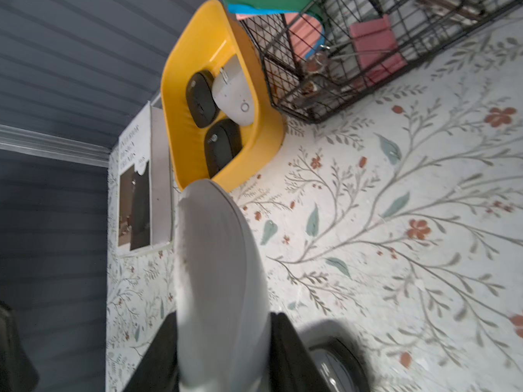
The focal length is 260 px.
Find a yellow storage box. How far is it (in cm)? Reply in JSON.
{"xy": [214, 38], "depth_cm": 39.4}
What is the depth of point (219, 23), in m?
0.372
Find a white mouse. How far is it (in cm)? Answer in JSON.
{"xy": [232, 92], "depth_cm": 33.7}
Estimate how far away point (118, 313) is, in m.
0.596
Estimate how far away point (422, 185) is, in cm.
21.0
